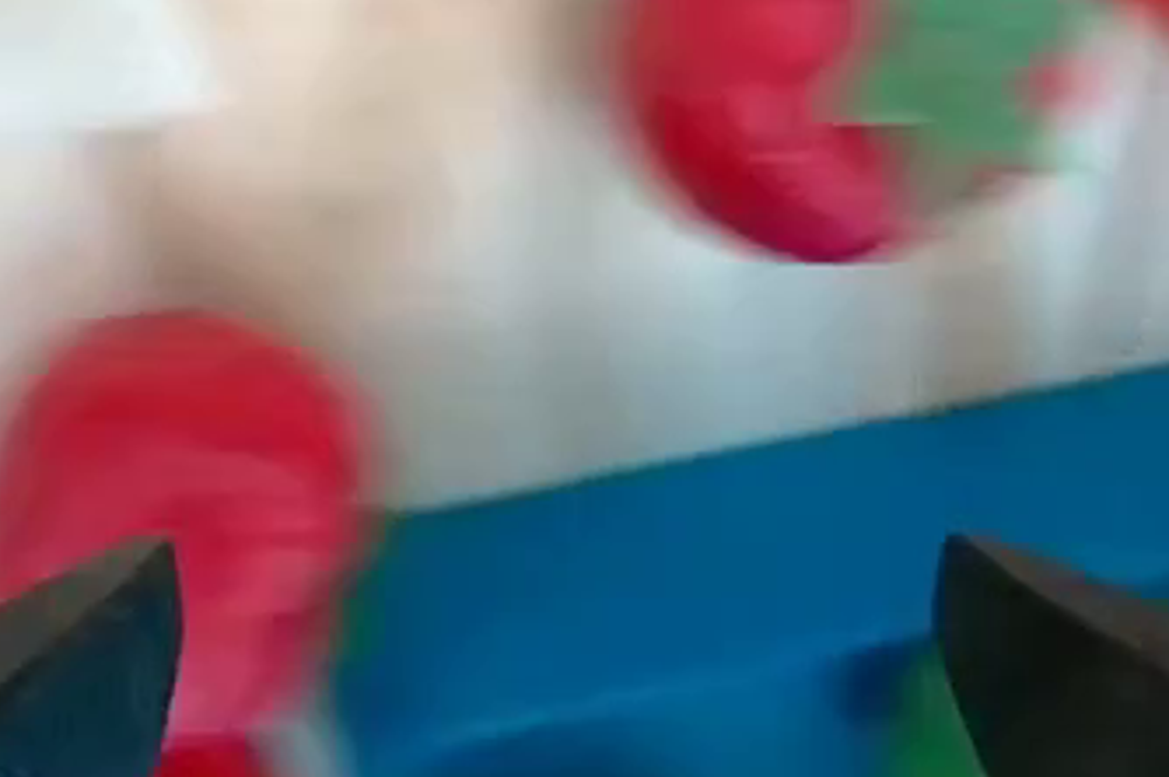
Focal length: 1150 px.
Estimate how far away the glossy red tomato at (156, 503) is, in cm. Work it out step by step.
Actual size: about 5.8 cm
Edge pixels: (5, 428), (334, 592)
Size in the image = sqrt((334 - 5)^2 + (592 - 428)^2) = 368 px
Distance from the camera = focal length * actual size / size in the image = 1150 * 5.8 / 368 = 18.1 cm
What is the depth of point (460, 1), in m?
0.188
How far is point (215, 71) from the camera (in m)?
0.184
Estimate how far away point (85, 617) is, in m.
0.086
